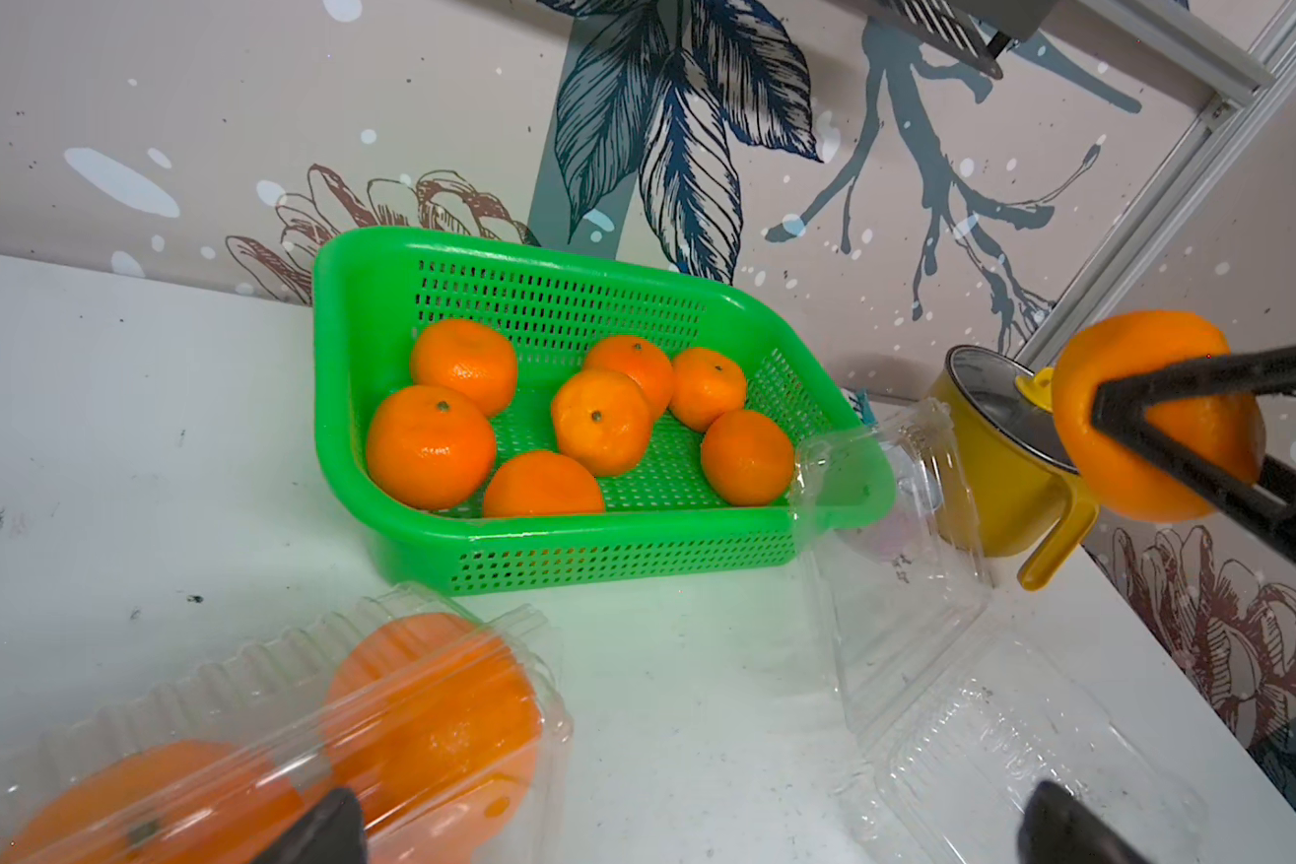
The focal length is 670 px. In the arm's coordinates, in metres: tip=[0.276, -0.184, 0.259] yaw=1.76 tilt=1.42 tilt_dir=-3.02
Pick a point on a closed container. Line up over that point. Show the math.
Closed container: pixel (224, 677)
Spot straight below the gripper: below the picture
Gap right in the picture ~ -0.134 m
Gap up in the picture ~ 0.143 m
Picture right, in the arm's axes = (cos(yaw), sin(yaw)) = (cos(1.76), sin(1.76)) = (-0.188, 0.982)
Picture up, in the arm's axes = (-sin(yaw), cos(yaw)) = (-0.982, -0.188)
Move = gap right * picture right + gap up * picture up = -0.134 * (-0.188, 0.982) + 0.143 * (-0.982, -0.188) = (-0.115, -0.158) m
Target = tip + move = (0.276, -0.184) + (-0.115, -0.158) = (0.161, -0.342) m
Distance to move = sqrt((-0.115)**2 + (-0.158)**2) = 0.195 m
Lined up already (within 0.02 m)? 0.195 >= 0.02, so no
